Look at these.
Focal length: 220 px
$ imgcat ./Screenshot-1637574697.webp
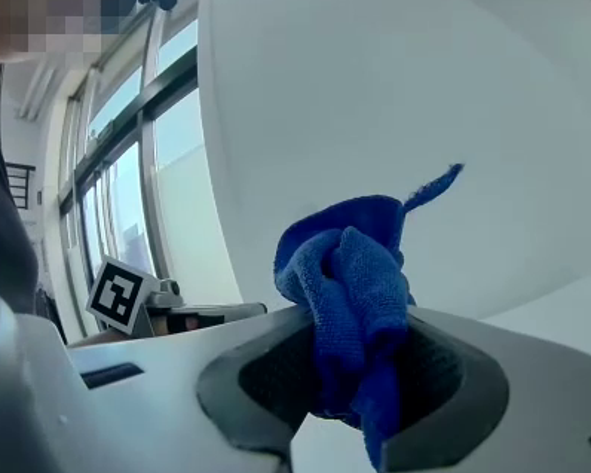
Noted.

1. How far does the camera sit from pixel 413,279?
That's 69.4 centimetres.
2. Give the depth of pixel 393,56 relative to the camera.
Roughly 62.2 centimetres.
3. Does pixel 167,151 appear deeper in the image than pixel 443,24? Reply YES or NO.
YES
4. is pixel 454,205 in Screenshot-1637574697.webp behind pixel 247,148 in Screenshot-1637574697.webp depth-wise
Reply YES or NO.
NO
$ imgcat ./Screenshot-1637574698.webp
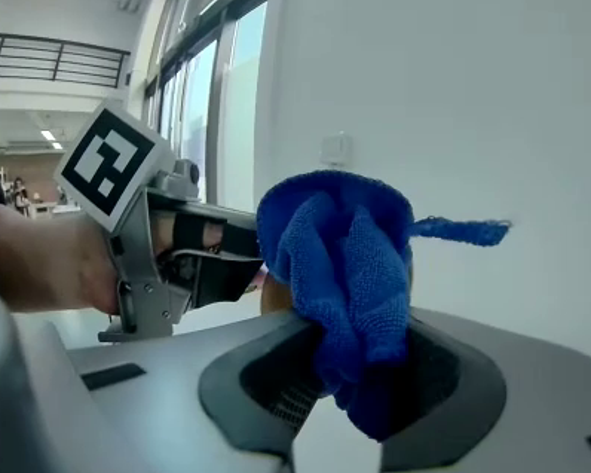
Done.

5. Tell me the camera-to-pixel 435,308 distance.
50.8 centimetres.
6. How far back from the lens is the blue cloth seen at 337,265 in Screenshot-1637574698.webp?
It's about 9.7 centimetres away.
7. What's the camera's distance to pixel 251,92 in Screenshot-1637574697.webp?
Maybe 88.2 centimetres.
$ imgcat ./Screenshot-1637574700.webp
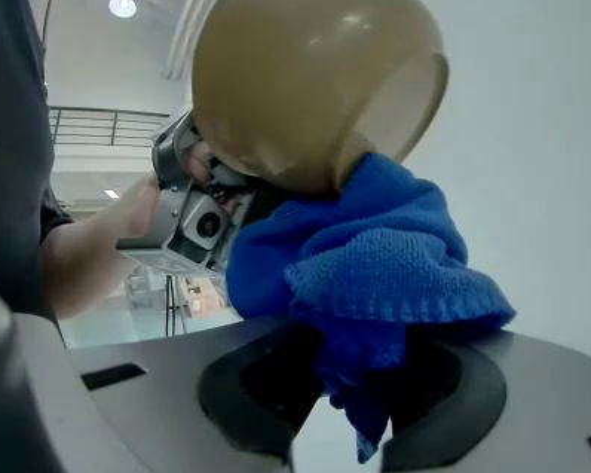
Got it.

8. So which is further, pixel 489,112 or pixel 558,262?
pixel 489,112
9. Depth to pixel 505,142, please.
Somewhere near 31.3 centimetres.
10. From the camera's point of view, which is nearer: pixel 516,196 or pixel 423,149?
I'd say pixel 516,196.
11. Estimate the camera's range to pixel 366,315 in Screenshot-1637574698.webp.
8.4 centimetres.
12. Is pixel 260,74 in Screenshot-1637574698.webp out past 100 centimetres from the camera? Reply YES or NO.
NO
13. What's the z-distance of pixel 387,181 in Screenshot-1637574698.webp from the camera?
The depth is 52.8 centimetres.
